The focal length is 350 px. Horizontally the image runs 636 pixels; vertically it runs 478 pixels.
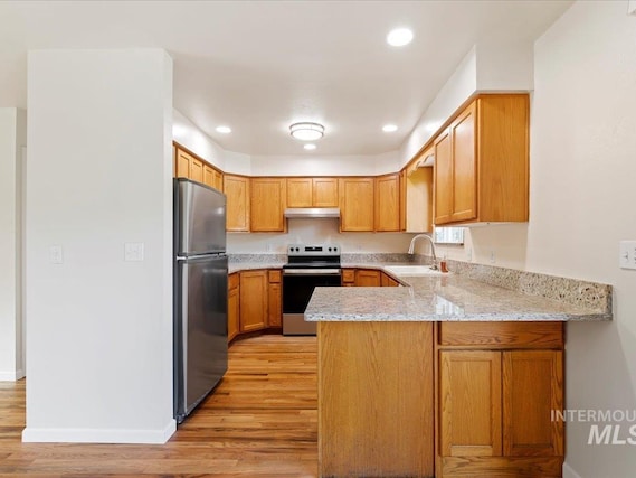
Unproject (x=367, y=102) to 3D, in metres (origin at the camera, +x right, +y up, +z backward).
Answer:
(0.42, 1.15, -2.93)

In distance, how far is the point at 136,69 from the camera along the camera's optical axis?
7.11ft

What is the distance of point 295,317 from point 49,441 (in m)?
2.67

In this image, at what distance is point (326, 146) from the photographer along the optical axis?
14.3 ft

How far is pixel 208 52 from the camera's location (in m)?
2.16

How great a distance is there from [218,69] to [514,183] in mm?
2039

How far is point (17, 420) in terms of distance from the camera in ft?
8.11

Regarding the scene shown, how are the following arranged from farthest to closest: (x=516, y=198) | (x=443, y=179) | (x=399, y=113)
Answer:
(x=399, y=113)
(x=443, y=179)
(x=516, y=198)

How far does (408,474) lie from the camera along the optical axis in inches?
64.0

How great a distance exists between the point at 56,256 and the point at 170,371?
0.99 metres

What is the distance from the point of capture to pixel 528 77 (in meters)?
1.97

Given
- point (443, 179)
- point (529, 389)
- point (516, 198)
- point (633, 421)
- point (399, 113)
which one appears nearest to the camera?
point (633, 421)

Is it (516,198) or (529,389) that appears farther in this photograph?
(516,198)

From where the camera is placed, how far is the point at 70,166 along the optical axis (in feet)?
7.19

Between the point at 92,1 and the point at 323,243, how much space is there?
3750mm

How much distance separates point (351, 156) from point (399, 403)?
3715 mm

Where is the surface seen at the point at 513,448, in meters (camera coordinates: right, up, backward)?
(0.90, -0.97, -1.58)

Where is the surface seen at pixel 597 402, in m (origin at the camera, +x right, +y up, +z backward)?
(1.22, -0.71, -1.48)

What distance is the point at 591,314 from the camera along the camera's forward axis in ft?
4.70

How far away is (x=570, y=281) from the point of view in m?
1.64

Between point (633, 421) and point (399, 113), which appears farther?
point (399, 113)

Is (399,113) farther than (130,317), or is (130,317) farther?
(399,113)

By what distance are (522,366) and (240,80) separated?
249cm
